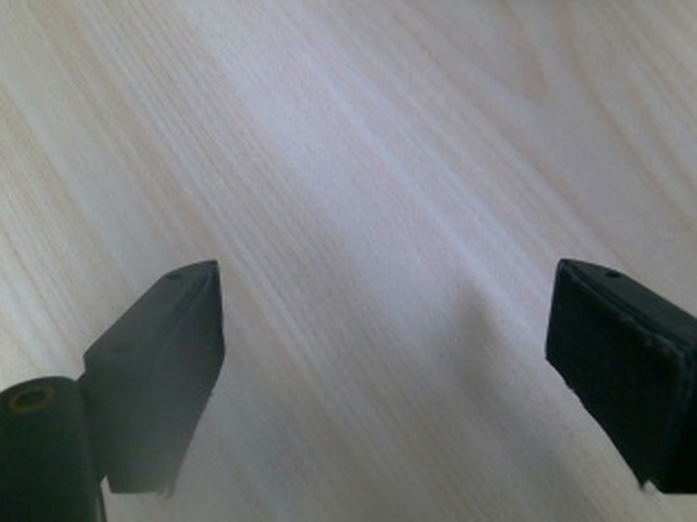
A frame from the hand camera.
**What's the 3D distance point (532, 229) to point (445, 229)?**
approx. 2.5 centimetres

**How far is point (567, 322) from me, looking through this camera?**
approx. 8.9 centimetres

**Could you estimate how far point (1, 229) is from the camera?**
approx. 14.0 centimetres

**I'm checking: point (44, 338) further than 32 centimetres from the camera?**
no

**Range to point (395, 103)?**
approx. 14.2 centimetres

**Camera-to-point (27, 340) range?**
approx. 13.5 centimetres

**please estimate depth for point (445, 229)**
approx. 13.8 centimetres

